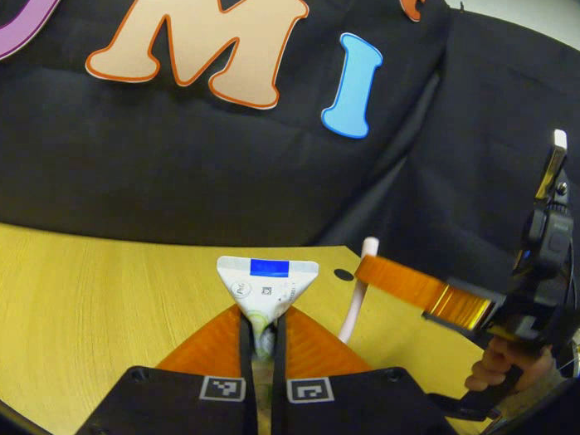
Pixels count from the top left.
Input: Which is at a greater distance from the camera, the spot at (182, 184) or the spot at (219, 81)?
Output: the spot at (182, 184)
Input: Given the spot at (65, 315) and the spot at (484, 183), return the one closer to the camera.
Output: the spot at (65, 315)
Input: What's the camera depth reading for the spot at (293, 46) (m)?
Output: approx. 0.401 meters
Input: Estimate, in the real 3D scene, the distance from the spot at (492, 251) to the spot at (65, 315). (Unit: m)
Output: approx. 0.940 meters
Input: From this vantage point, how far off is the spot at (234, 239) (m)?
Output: approx. 0.589 meters
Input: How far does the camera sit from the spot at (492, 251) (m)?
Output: approx. 0.593 meters
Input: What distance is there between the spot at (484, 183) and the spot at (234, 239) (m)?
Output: approx. 0.675 meters
